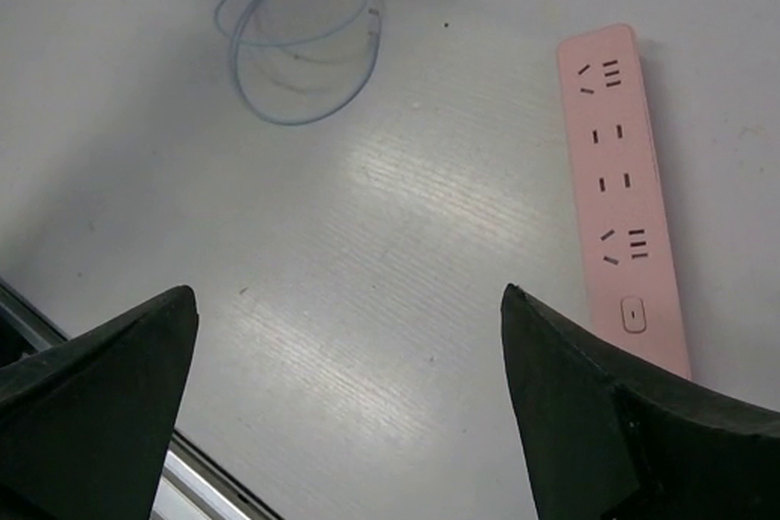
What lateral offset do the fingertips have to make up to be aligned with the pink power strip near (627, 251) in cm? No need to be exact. Right: 14 cm
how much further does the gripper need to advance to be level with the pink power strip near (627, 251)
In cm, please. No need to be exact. 11 cm
